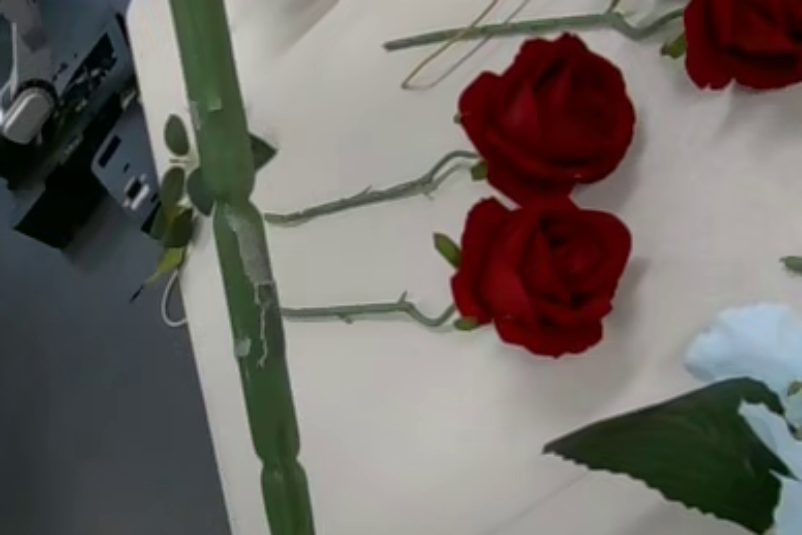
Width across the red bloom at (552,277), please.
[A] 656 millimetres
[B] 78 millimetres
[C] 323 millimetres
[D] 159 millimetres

[B]

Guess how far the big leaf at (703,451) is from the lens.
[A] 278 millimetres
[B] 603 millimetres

[A]

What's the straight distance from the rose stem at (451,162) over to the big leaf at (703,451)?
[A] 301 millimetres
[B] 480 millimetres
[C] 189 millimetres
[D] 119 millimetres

[A]

